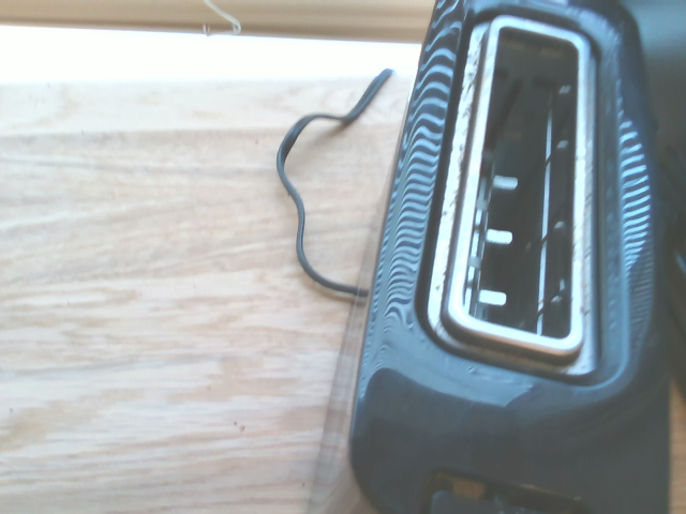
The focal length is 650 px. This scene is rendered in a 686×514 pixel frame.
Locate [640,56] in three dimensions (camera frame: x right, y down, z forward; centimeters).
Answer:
(10.3, -6.8, 22.8)

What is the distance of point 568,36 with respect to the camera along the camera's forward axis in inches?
9.13

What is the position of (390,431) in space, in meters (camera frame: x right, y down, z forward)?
(0.011, 0.043, 0.154)

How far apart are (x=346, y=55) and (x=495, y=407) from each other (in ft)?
1.00

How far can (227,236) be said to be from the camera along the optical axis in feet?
1.11

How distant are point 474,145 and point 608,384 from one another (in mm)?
81

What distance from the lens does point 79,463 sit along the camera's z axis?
0.28m

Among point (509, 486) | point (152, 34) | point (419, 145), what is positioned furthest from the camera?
point (152, 34)

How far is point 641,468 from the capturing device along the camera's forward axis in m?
0.16

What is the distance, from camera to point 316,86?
1.310 ft

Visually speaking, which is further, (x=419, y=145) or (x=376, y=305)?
(x=419, y=145)

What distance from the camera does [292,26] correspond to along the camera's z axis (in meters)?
0.42

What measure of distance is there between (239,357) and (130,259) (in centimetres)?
7.6

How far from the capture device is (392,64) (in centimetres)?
41.6

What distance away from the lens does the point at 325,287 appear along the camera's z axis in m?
0.33

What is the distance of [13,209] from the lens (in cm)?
33.2

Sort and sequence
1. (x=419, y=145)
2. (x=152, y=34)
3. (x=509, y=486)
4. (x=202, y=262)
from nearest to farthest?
(x=509, y=486), (x=419, y=145), (x=202, y=262), (x=152, y=34)

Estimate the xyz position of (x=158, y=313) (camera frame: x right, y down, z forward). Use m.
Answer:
(-0.089, 0.030, 0.313)

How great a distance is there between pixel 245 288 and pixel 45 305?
0.09m

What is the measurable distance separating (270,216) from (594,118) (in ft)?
0.60

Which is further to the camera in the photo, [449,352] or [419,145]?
[419,145]

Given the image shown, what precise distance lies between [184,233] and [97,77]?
120mm

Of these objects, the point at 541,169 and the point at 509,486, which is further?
the point at 541,169
